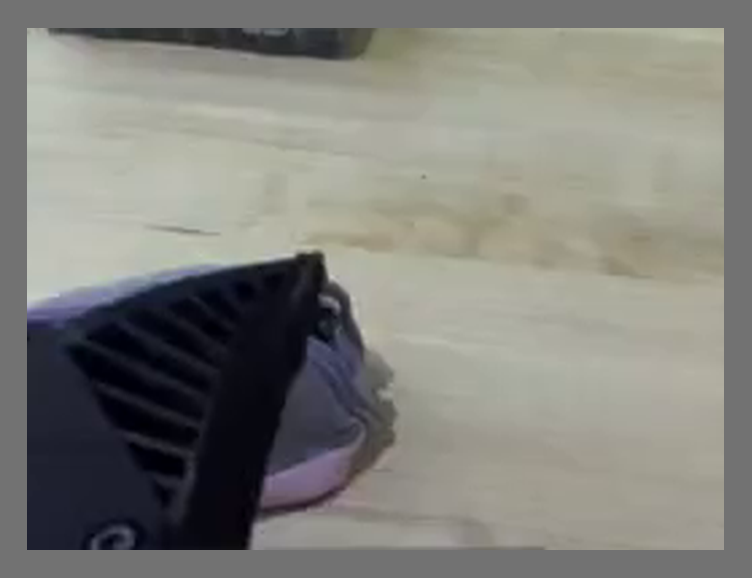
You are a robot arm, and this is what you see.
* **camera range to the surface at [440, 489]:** 42.5cm
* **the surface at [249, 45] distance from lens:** 60.3cm
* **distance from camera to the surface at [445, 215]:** 51.0cm
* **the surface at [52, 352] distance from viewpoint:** 14.6cm
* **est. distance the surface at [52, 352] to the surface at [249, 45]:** 48.3cm
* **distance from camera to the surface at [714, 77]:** 54.3cm
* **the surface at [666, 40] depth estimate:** 56.8cm
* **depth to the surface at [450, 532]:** 41.4cm
